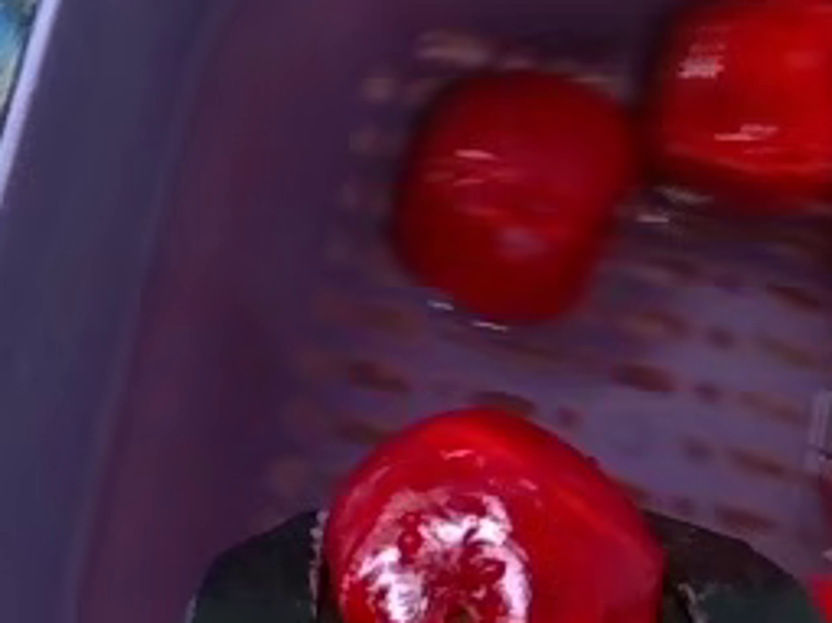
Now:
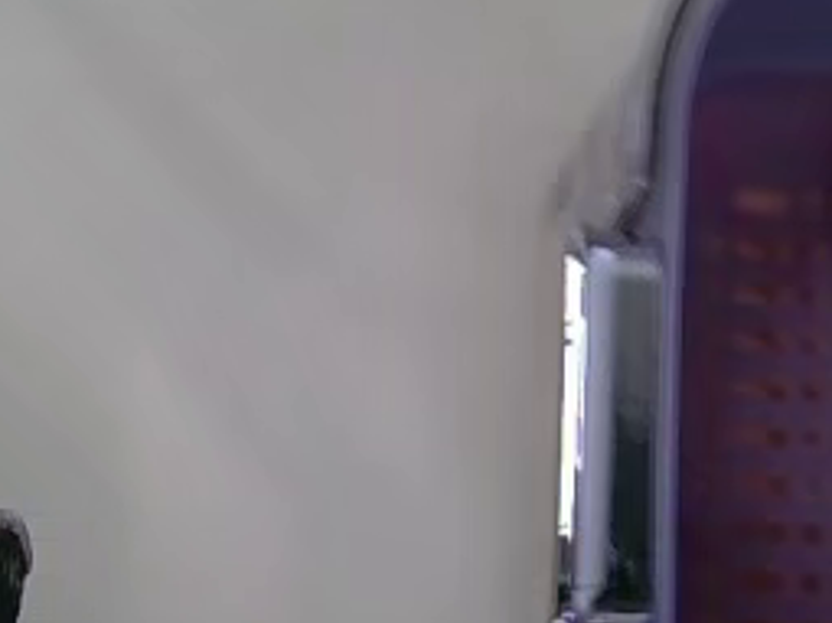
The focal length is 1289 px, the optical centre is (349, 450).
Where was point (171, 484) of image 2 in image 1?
out of view
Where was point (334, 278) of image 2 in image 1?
out of view
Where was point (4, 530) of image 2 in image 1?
on the gripper
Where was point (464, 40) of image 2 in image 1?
out of view
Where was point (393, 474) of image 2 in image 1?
out of view
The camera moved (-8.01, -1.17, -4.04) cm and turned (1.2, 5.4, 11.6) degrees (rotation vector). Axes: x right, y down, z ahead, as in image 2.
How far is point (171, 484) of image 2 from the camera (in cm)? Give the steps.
Match in image 1: out of view, so can't triangulate
Estimated depth ≈ 21.0 cm
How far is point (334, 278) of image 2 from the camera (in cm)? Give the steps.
Match in image 1: out of view, so can't triangulate
Estimated depth ≈ 21.6 cm
